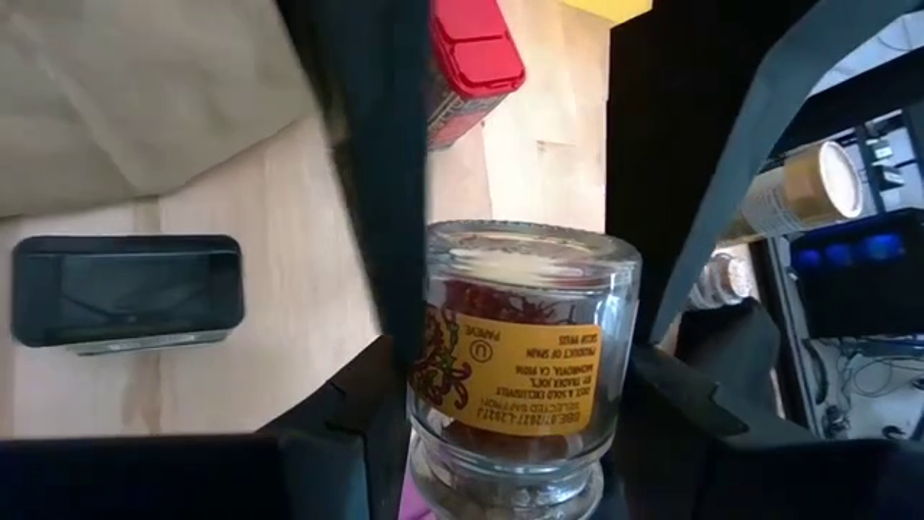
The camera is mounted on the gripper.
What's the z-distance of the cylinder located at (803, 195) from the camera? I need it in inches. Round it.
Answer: Around 13 in
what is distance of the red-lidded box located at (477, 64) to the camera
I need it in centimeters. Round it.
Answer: Around 22 cm
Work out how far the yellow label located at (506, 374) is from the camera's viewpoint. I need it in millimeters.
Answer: Around 71 mm
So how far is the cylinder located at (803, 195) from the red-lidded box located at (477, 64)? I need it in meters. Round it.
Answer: Around 0.27 m
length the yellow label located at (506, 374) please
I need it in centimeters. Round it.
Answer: Around 3 cm
